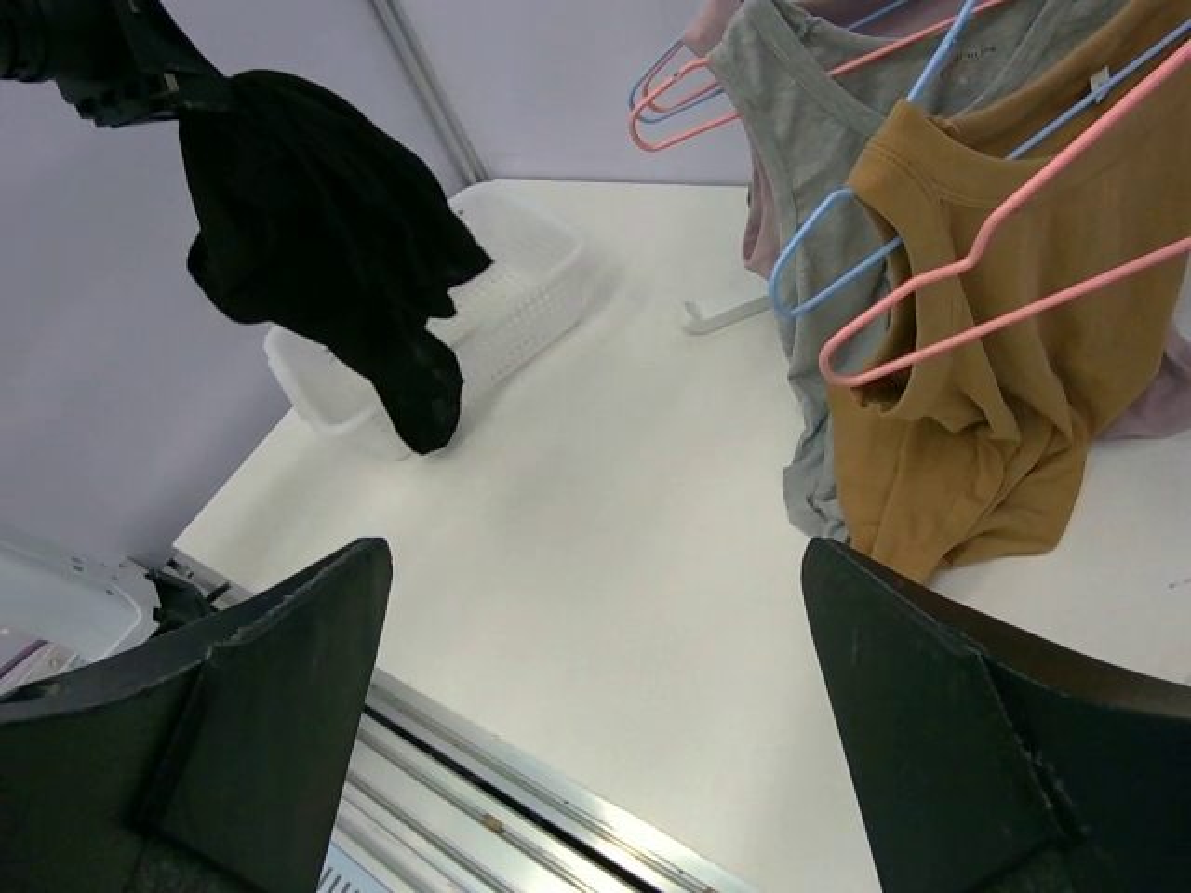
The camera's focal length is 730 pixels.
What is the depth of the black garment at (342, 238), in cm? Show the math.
Real span: about 17.4 cm
Opposite edges: (280, 325), (406, 150)
Span in the image = sqrt((406 - 280)^2 + (325 - 150)^2) = 216 px
Depth = focal length * real span / span in the image = 730 * 17.4 / 216 = 58.8 cm
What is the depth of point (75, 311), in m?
0.758
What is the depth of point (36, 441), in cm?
75.8
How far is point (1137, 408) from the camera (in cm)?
55.5
